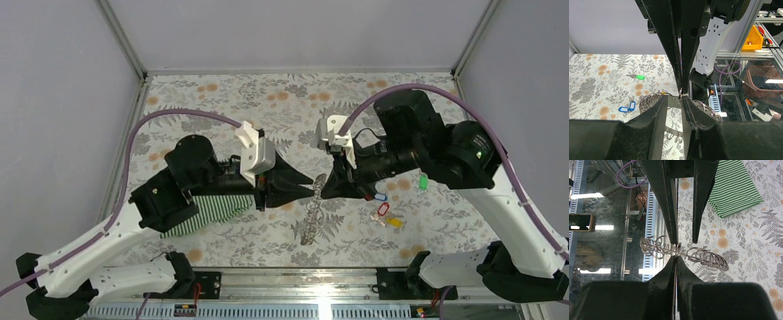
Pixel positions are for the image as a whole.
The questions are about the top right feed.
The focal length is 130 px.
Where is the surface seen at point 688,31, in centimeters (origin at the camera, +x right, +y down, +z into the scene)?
(1.1, -4.6, 11.8)

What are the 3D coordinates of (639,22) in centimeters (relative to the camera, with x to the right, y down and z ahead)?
(-20.2, -31.7, 69.3)

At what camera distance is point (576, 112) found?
0.553 metres

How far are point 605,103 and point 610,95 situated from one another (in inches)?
1.79

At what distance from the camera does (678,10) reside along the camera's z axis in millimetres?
108

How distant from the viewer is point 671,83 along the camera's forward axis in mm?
648

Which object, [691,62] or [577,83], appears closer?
[691,62]

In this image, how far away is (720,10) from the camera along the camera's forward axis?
1.185 ft

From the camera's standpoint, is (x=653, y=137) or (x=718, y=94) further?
(x=718, y=94)

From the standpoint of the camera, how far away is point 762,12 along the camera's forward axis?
1.112 metres

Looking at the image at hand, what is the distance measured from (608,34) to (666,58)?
36.7 centimetres

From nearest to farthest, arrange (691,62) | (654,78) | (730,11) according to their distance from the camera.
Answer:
1. (691,62)
2. (730,11)
3. (654,78)

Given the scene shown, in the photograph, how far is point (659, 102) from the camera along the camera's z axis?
11.7 cm

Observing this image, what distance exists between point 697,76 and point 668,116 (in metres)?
0.204

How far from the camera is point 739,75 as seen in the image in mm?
700

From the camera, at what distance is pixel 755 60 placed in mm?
785

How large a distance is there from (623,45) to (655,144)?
84.5cm
